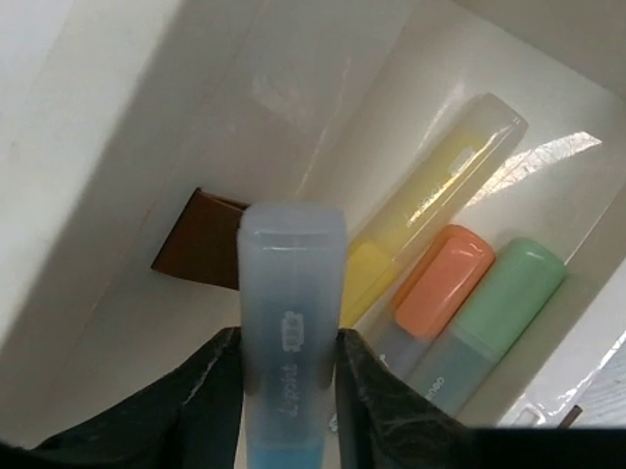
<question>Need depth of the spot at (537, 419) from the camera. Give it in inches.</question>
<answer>approx. 6.1 in</answer>
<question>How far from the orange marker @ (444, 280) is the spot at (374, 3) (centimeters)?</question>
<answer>approx. 11.0 cm</answer>
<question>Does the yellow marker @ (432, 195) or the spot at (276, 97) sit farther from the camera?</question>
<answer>the yellow marker @ (432, 195)</answer>
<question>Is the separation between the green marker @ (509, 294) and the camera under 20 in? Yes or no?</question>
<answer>yes</answer>
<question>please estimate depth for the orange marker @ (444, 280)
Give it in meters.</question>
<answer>approx. 0.213 m</answer>
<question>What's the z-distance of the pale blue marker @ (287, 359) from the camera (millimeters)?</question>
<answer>approx. 127 mm</answer>
